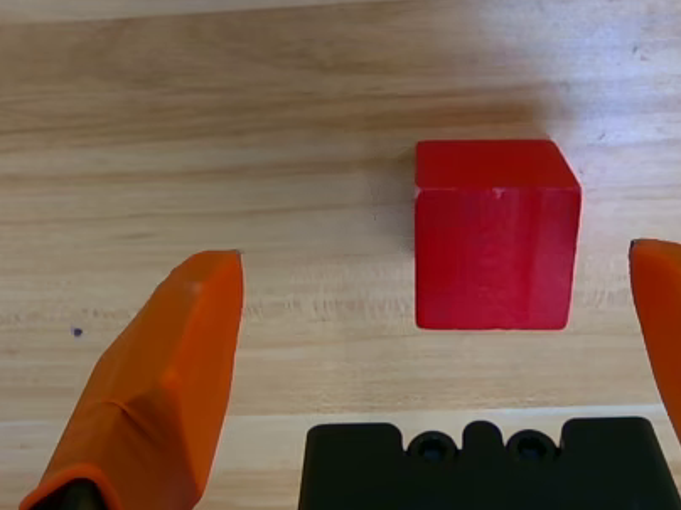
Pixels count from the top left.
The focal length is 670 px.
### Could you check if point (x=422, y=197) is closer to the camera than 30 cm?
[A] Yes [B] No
A

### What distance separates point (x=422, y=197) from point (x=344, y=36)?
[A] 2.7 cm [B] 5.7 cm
B

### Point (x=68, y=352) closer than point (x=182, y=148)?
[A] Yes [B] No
B

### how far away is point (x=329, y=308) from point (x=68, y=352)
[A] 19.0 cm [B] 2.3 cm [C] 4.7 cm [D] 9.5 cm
D

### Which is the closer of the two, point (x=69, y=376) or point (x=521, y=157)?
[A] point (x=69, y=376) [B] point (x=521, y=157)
B

